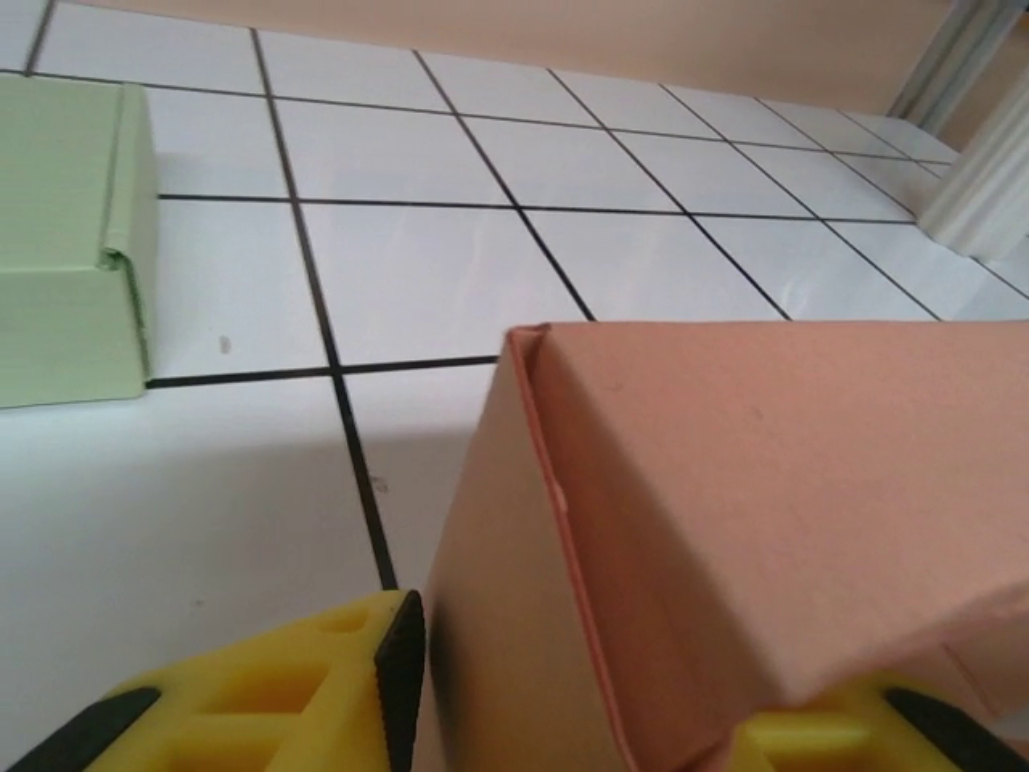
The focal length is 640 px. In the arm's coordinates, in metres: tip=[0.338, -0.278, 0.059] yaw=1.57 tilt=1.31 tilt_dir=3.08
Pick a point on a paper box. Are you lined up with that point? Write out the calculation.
Paper box: pixel (695, 610)
Where the gripper would land, going straight down: (521, 621)
Offset right in the image ≈ 0.006 m
Offset up in the image ≈ -0.018 m
Image right, in the arm's axes = (cos(yaw), sin(yaw)) = (cos(1.57), sin(1.57)) = (0.001, 1.000)
Image up, in the arm's axes = (-sin(yaw), cos(yaw)) = (-1.000, 0.001)
Move = offset right · image right + offset up · image up = 0.006 · (0.001, 1.000) + (-0.018) · (-1.000, 0.001) = (0.018, 0.006) m
New position = tip + move = (0.338, -0.278) + (0.018, 0.006) = (0.356, -0.272) m
Distance to move = √(0.018² + 0.006²) = 0.019 m
Lined up (within 0.02 m)? 0.019 < 0.02, so yes
